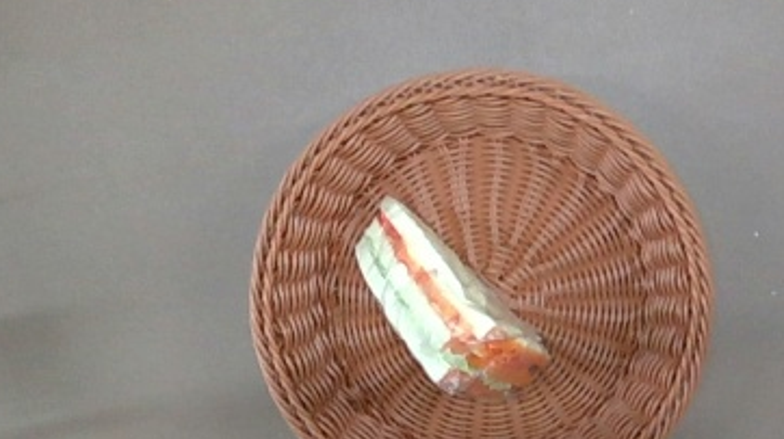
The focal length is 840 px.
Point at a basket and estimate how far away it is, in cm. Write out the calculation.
Location: (529, 178)
Opposite edges: (252, 298), (711, 298)
Span in the image = 711 - 252 = 459 px
Real span ≈ 29.3 cm
Distance = focal length × real span / span in the image = 840 × 29.3 / 459 = 53.6 cm
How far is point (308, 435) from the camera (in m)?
0.551
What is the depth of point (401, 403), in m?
0.590
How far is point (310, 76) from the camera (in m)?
0.568
